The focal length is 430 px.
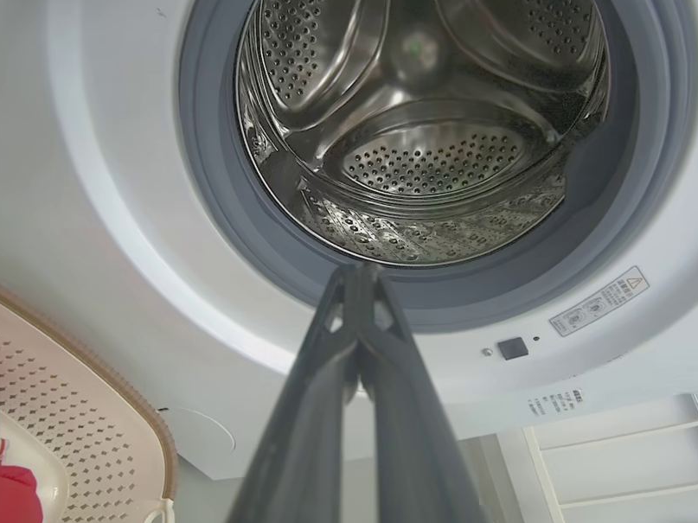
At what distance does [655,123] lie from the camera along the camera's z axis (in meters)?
0.258

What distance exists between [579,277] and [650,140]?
0.118 metres

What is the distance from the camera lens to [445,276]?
0.418 meters

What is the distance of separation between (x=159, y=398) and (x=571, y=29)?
2.294 feet

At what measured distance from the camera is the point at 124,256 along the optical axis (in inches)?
14.80

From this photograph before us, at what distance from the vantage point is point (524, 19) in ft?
1.821

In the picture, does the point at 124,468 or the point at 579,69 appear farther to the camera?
the point at 579,69

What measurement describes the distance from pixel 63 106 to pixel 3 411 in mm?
325

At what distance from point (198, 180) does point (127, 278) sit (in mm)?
123

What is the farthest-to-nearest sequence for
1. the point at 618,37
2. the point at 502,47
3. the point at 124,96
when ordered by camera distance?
the point at 502,47, the point at 124,96, the point at 618,37

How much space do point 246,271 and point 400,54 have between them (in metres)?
0.413

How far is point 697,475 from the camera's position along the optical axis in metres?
1.743

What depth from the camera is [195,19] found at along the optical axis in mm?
274

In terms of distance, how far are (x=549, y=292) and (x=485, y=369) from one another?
0.350ft

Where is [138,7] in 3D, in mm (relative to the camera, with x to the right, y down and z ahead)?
(-137, -165, 275)

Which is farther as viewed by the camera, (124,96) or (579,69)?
(579,69)

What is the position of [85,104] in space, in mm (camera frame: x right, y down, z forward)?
(-196, -117, 318)

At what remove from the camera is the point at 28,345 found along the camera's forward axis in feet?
1.276

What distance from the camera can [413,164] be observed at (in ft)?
2.340

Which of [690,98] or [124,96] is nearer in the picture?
[690,98]

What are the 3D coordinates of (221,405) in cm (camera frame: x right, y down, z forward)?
(-14.2, 16.2, 48.8)

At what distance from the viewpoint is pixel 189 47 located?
285 mm

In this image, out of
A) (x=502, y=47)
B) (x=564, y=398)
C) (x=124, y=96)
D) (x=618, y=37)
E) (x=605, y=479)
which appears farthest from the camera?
(x=605, y=479)
